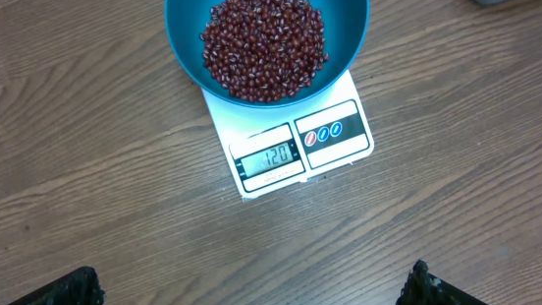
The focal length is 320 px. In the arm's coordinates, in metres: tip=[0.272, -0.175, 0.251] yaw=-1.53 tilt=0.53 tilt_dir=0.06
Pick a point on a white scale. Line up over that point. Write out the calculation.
White scale: at (330, 134)
Going straight down, the gripper lands at: (258, 220)
Error right in the picture ~ 0.076 m
Error up in the picture ~ 0.092 m
Picture right, in the arm's axes = (cos(yaw), sin(yaw)) = (cos(-1.53), sin(-1.53)) = (0.041, -0.999)
Picture up, in the arm's axes = (-sin(yaw), cos(yaw)) = (0.999, 0.041)
Move = error right * picture right + error up * picture up = 0.076 * (0.041, -0.999) + 0.092 * (0.999, 0.041) = (0.095, -0.072) m
Target = tip + move = (0.272, -0.175) + (0.095, -0.072) = (0.367, -0.247) m
Length of the move = sqrt(0.095**2 + (-0.072)**2) = 0.119 m
Lined up already (within 0.02 m)? 0.119 >= 0.02, so no
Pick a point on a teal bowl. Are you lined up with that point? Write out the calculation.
Teal bowl: at (350, 26)
Going straight down, the gripper lands at: (258, 220)
Error right in the picture ~ 0.082 m
Error up in the picture ~ 0.180 m
Picture right, in the arm's axes = (cos(yaw), sin(yaw)) = (cos(-1.53), sin(-1.53)) = (0.041, -0.999)
Picture up, in the arm's axes = (-sin(yaw), cos(yaw)) = (0.999, 0.041)
Move = error right * picture right + error up * picture up = 0.082 * (0.041, -0.999) + 0.180 * (0.999, 0.041) = (0.183, -0.075) m
Target = tip + move = (0.272, -0.175) + (0.183, -0.075) = (0.455, -0.250) m
Length of the move = sqrt(0.183**2 + (-0.075)**2) = 0.198 m
Lined up (within 0.02 m)? 0.198 >= 0.02, so no
